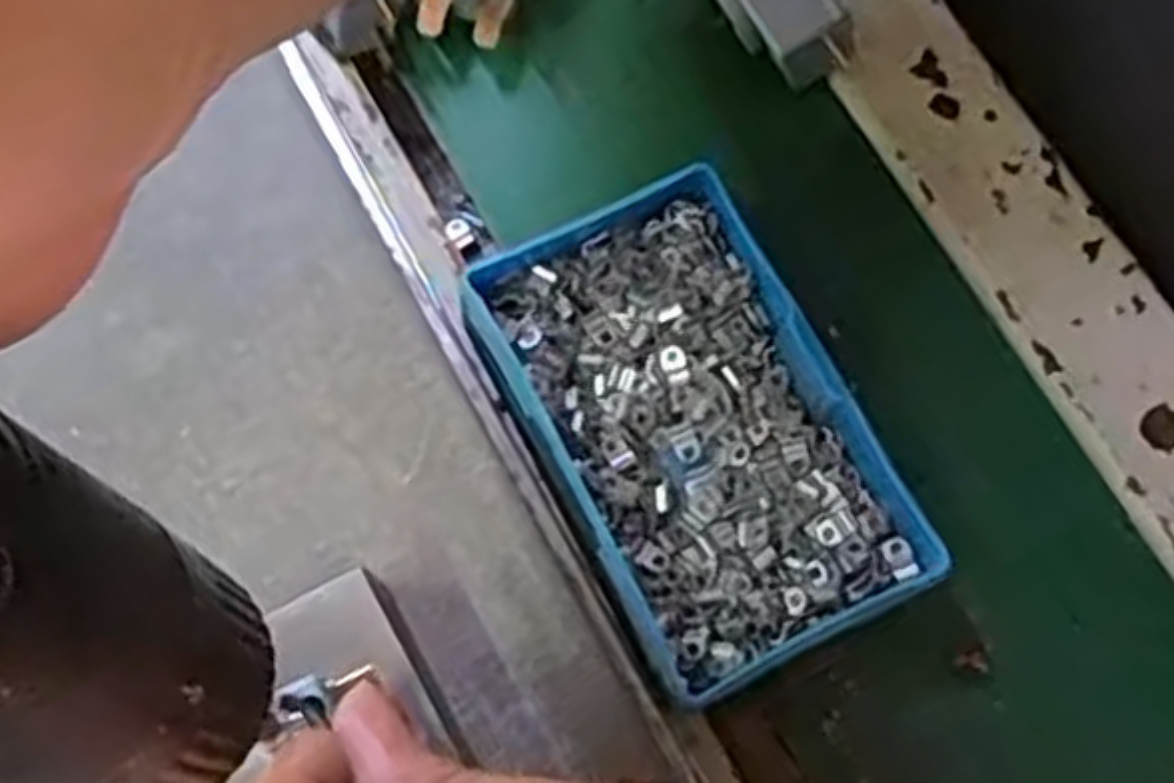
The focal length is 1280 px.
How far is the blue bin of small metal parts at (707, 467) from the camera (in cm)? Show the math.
Opposite edges: (585, 214), (816, 646)
True size ~ 12.0 cm
Size in the image = sqrt((816 - 585)**2 + (646 - 214)**2) = 490 px
Distance = focal length * true size / size in the image = 1280 * 12.0 / 490 = 31.3 cm
